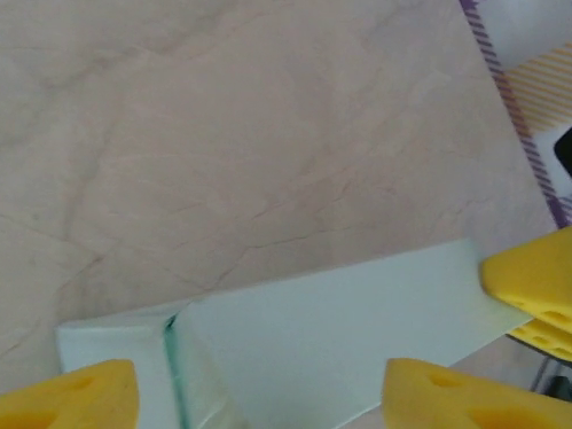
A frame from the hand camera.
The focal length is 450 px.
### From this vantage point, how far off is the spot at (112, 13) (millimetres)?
approximately 226 millimetres

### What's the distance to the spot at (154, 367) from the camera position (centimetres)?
approximately 11.4 centimetres

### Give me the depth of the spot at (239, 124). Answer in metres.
approximately 0.264 metres

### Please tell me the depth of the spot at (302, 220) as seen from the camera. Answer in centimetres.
approximately 28.0 centimetres

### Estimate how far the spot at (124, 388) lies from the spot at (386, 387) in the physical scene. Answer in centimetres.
approximately 5.2 centimetres

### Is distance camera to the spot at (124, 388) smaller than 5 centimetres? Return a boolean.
false

